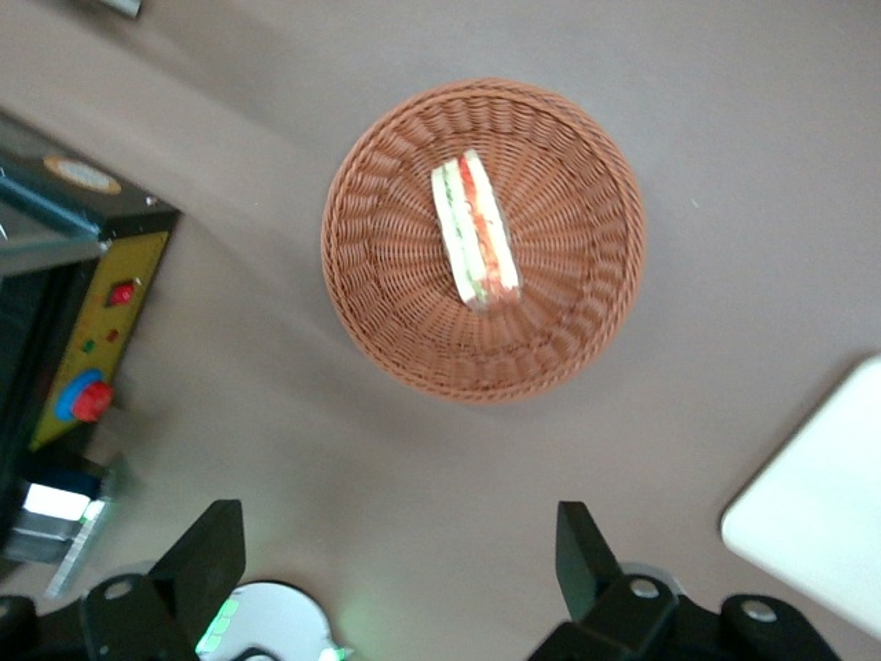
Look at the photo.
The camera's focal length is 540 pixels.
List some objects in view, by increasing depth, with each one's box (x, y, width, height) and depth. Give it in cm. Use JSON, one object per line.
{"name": "black and yellow machine", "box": [0, 112, 179, 450], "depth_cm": 41.7}
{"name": "wrapped sandwich", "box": [431, 150, 89, 161], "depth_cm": 42.2}
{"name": "brown wicker basket", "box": [322, 78, 322, 325], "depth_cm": 50.9}
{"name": "white rectangular board", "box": [721, 357, 160, 282], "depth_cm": 59.9}

